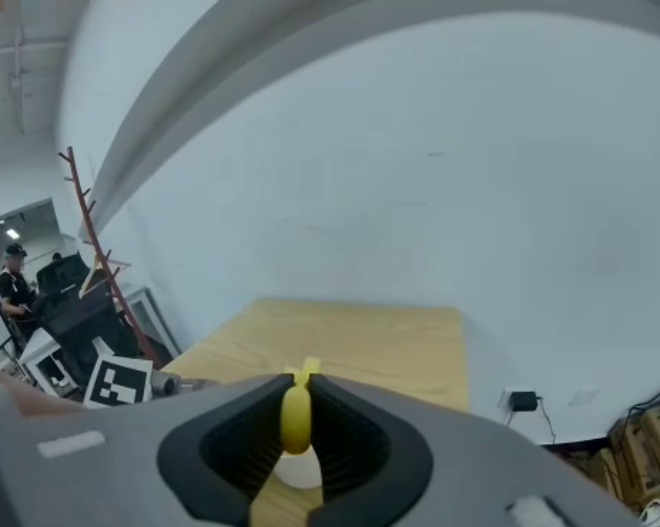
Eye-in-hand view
I need to know which of the spot at pixel 398,358 and the brush handle located at 294,418 is farther from the camera. Answer in a sentence.
Answer: It's the spot at pixel 398,358.
farther from camera: the spot at pixel 395,153 or the spot at pixel 270,120? Answer in a sentence.
Answer: My answer is the spot at pixel 270,120.
For my depth test, please say which of the spot at pixel 170,175 and the spot at pixel 483,192 is the farther object. Answer in a sentence.
Answer: The spot at pixel 170,175 sits farther back.
Is the spot at pixel 384,316 nearer to the camera than the spot at pixel 129,259, or the other way round? Answer in a sentence.
Answer: The spot at pixel 384,316 is nearer the lens.
